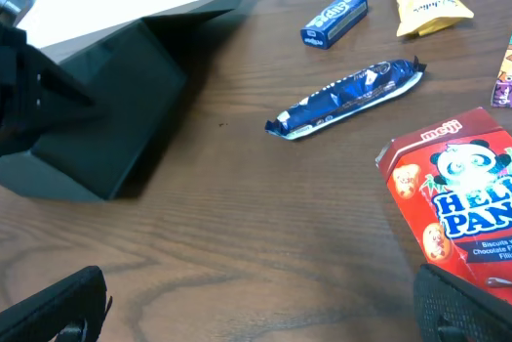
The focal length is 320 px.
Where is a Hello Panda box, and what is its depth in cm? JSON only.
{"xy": [484, 204], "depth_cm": 16.4}
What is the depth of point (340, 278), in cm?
21.0
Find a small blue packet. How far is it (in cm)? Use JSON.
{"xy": [381, 82], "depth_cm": 27.4}
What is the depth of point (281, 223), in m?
0.25
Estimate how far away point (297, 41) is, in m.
0.41
